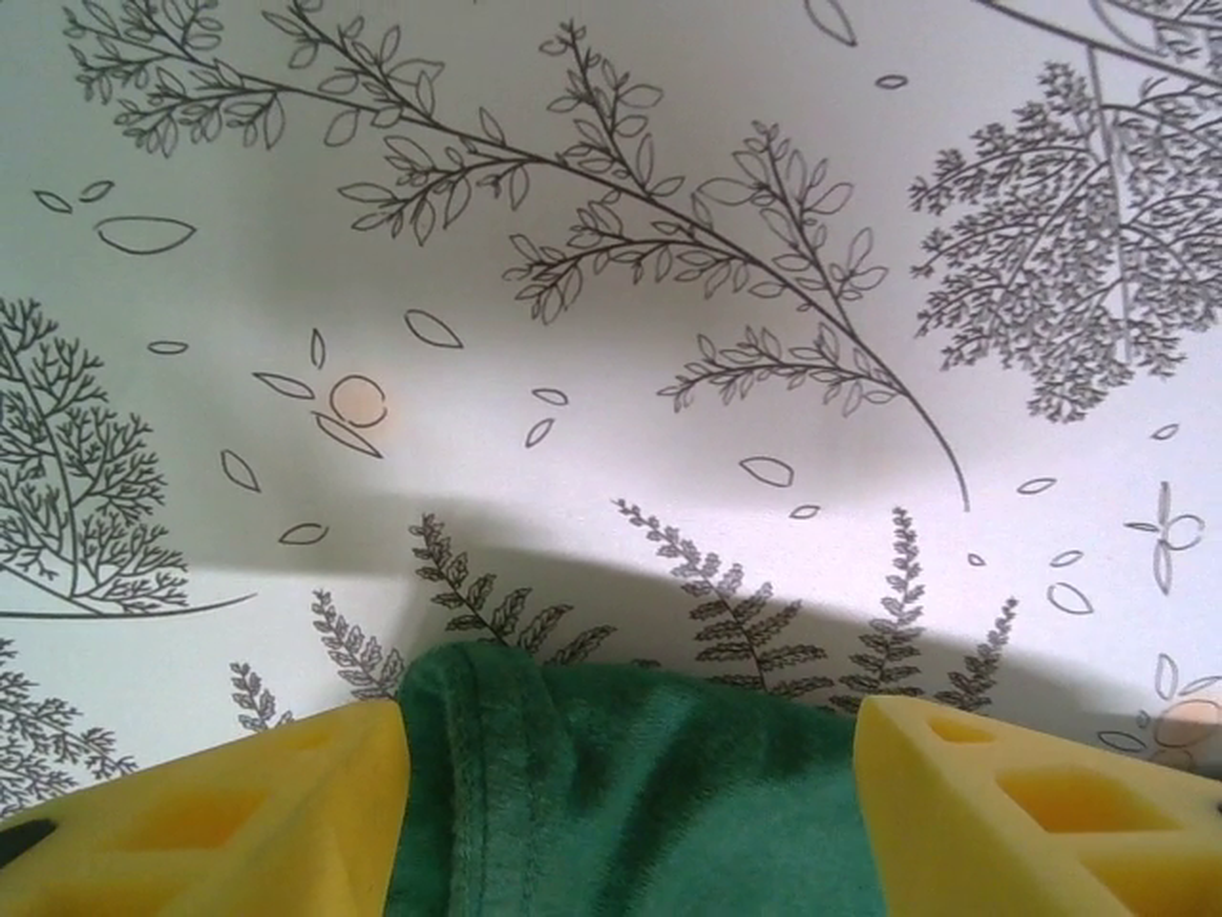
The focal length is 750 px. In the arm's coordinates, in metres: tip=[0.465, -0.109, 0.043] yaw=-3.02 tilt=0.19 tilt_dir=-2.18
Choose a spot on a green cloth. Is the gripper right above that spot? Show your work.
Green cloth: pixel (579, 791)
Going straight down, the gripper lands at: (610, 631)
Gap right in the picture ≈ -0.006 m
Gap up in the picture ≈ -0.021 m
Picture right, in the arm's axes = (cos(yaw), sin(yaw)) = (cos(-3.02), sin(-3.02)) = (-0.993, -0.121)
Picture up, in the arm's axes = (-sin(yaw), cos(yaw)) = (0.121, -0.993)
Move = gap right × picture right + gap up × picture up = -0.006 × (-0.993, -0.121) + (-0.021) × (0.121, -0.993) = (0.003, 0.022) m
Target = tip + move = (0.465, -0.109) + (0.003, 0.022) = (0.468, -0.087) m
Distance to move = √(0.003² + 0.022²) = 0.022 m
Lined up (within 0.02 m)? 0.022 ≥ 0.02, so no
